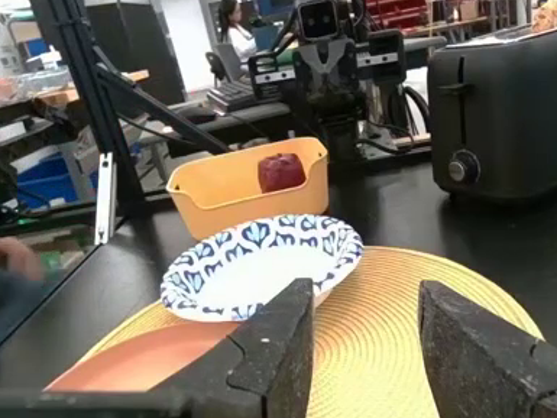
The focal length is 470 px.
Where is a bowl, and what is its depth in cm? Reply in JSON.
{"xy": [229, 274], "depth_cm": 46.0}
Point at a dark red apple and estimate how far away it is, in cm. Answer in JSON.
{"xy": [281, 172], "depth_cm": 59.2}
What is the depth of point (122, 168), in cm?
74.7
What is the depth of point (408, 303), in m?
0.395
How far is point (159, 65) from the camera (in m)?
3.977
